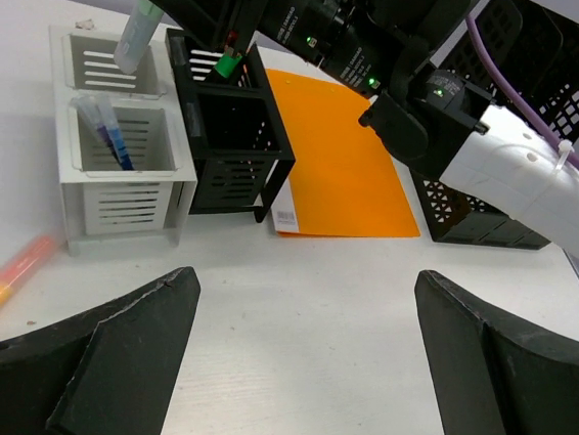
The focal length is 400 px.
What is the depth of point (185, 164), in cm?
36.8
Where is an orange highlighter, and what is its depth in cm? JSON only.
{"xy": [21, 268], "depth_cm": 38.1}
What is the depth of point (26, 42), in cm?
51.9
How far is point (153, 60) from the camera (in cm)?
41.6
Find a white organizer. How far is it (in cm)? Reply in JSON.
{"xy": [109, 203], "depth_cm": 36.5}
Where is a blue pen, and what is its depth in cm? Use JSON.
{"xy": [109, 120], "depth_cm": 35.6}
